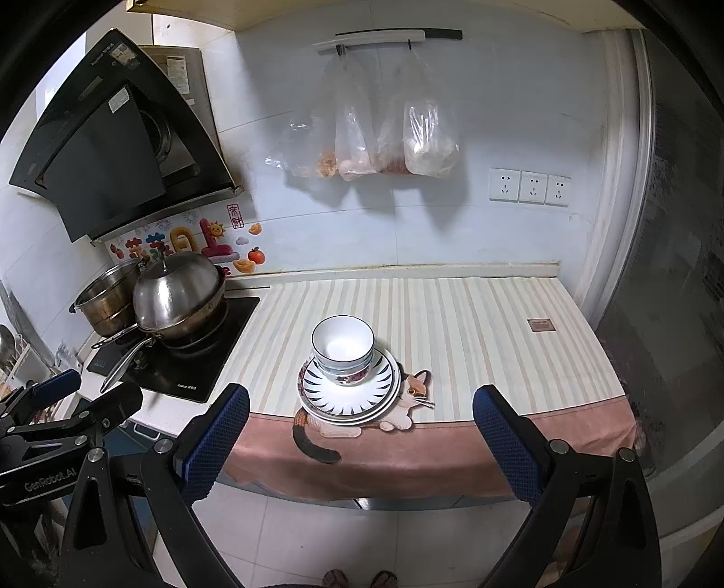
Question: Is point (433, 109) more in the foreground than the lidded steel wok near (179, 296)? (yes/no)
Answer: yes

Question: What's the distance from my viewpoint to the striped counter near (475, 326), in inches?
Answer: 25.9

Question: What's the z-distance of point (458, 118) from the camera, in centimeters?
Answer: 53.1

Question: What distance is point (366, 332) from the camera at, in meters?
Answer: 0.526

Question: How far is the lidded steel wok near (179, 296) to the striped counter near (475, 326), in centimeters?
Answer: 74.2

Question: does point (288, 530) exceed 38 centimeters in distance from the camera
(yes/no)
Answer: yes

